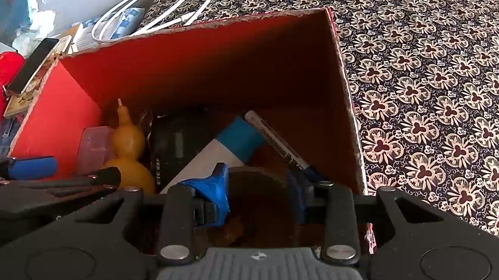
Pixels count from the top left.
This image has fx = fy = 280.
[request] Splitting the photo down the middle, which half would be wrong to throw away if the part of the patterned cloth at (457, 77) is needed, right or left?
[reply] right
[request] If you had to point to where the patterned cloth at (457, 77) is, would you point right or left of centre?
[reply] right
